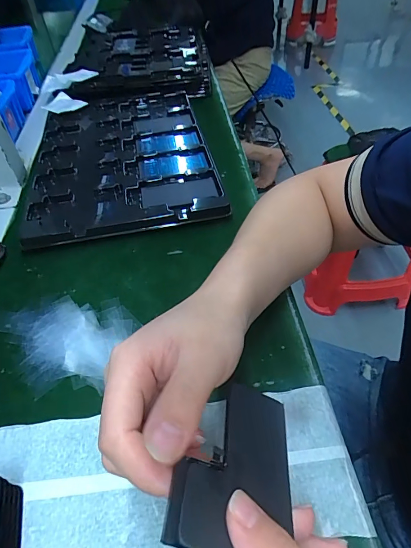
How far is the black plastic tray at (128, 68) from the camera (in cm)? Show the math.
Edges: (63, 71), (210, 68)
Physical size ≈ 28.6 cm
Size in pixels = sqrt((210 - 63)^2 + (71 - 68)^2) = 147 px
Focal length ≈ 350 px
Distance = focal length * physical size / size in pixels = 350 * 28.6 / 147 = 68.1 cm
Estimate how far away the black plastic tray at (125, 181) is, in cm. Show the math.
Edges: (20, 233), (228, 200)
Physical size ≈ 28.9 cm
Size in pixels = sqrt((228 - 20)^2 + (233 - 200)^2) = 211 px
Distance = focal length * physical size / size in pixels = 350 * 28.9 / 211 = 47.9 cm
